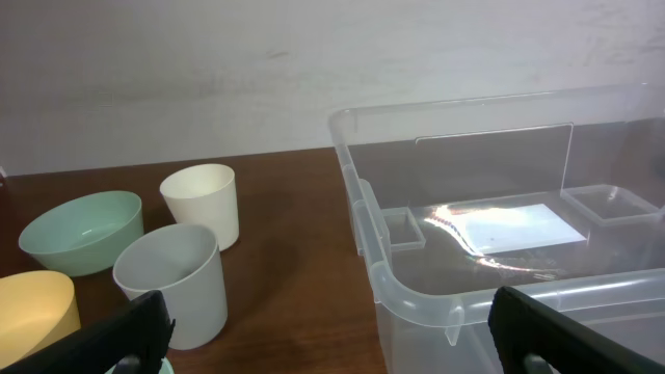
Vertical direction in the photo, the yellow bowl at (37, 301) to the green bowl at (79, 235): up.
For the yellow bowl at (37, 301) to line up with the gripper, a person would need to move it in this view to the right.
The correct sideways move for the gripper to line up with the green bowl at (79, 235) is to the left.
